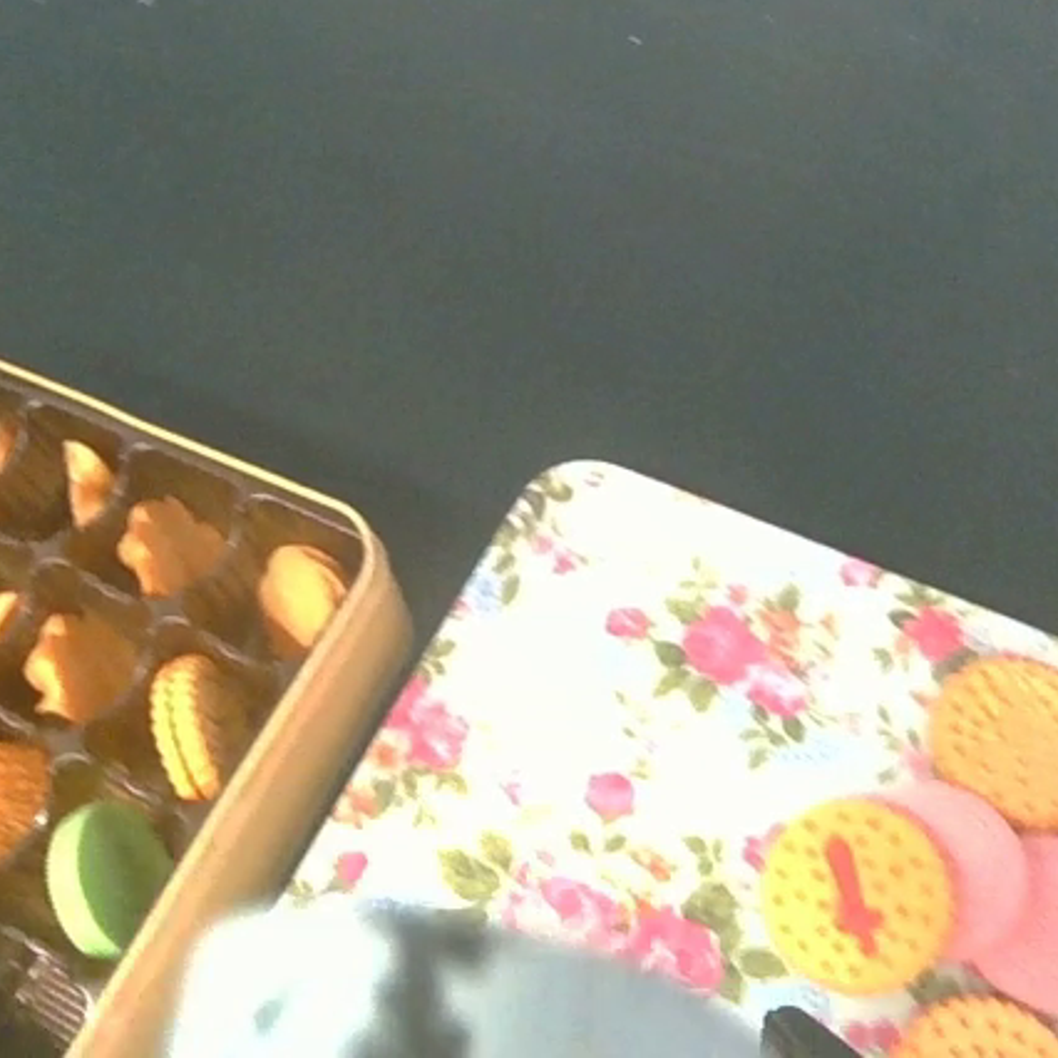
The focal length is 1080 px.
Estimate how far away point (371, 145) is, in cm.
46.5
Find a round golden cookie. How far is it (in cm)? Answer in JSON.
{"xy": [1021, 748], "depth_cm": 29.5}
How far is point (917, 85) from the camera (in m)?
0.461
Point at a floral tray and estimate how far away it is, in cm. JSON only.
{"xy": [679, 684], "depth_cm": 32.4}
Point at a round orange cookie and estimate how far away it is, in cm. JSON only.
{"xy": [855, 865], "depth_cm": 27.9}
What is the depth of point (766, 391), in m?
0.382
